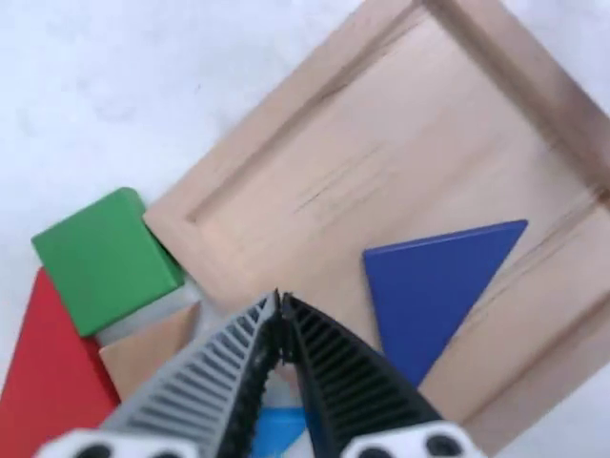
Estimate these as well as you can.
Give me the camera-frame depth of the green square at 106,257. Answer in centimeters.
Somewhere near 13.0 centimeters.

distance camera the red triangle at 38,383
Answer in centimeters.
Estimated at 13.4 centimeters.

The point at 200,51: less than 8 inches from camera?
yes

